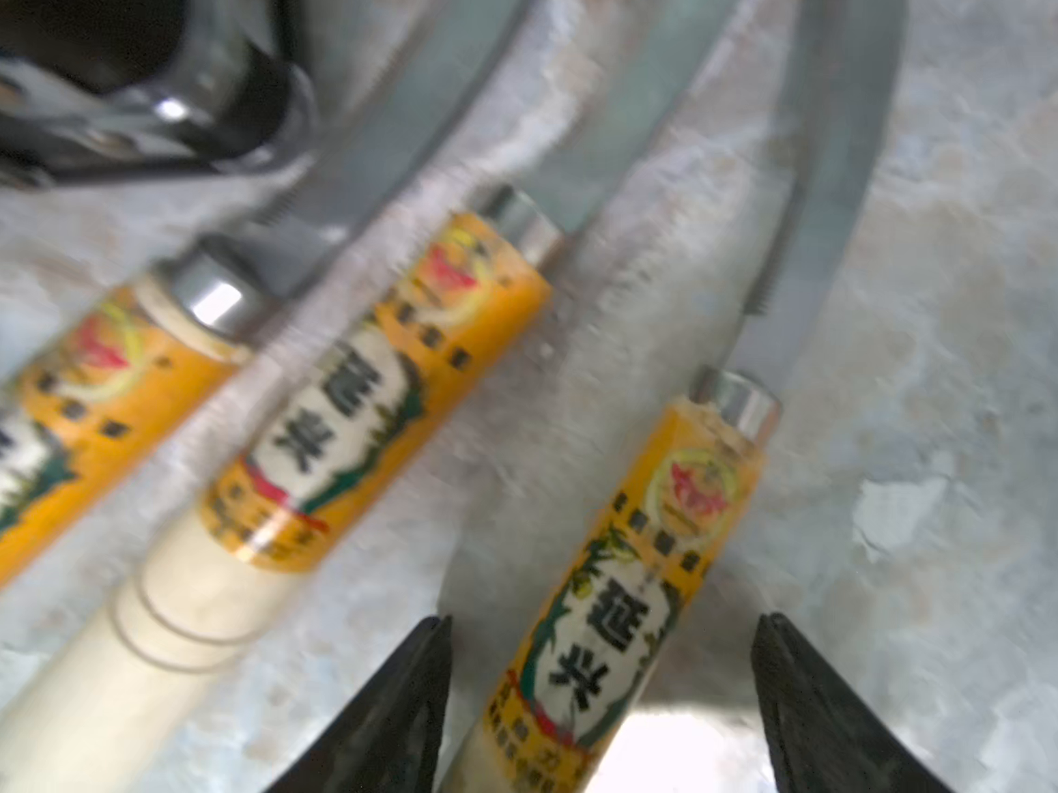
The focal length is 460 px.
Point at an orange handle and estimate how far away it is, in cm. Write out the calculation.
Location: (539, 737)
Edge pixels: (558, 589), (658, 650)
Size in the image = √((658 − 558)² + (650 − 589)²) = 117 px
True size ≈ 2.0 cm
Distance = focal length × true size / size in the image = 460 × 2.0 / 117 = 7.9 cm
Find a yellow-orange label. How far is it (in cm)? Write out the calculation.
Location: (403, 368)
Edge pixels: (237, 555), (509, 245)
Size in the image = √((509 − 237)² + (555 − 245)²) = 412 px
True size ≈ 6.5 cm
Distance = focal length × true size / size in the image = 460 × 6.5 / 412 = 7.3 cm
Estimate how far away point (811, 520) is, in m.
0.098
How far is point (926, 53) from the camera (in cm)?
9.3
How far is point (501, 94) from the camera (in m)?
0.089
